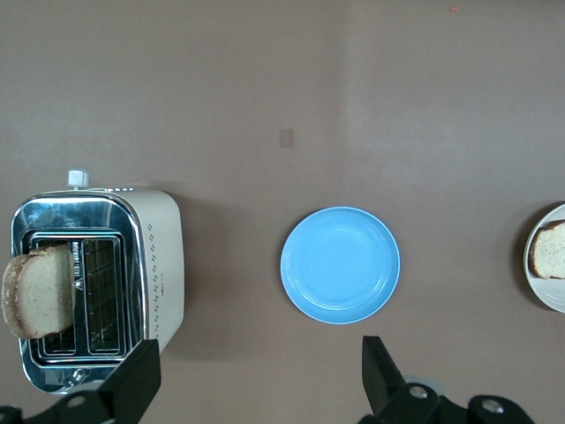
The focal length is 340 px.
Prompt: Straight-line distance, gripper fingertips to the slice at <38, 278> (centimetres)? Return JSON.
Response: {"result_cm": 33.3}

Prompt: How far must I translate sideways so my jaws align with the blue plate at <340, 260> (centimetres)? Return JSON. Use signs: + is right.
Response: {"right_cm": 10.2}

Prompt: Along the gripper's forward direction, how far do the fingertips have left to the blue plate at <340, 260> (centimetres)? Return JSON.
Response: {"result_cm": 41.2}

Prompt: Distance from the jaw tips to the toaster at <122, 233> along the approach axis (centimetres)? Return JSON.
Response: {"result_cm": 23.0}

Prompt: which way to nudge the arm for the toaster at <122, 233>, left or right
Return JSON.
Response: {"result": "left"}

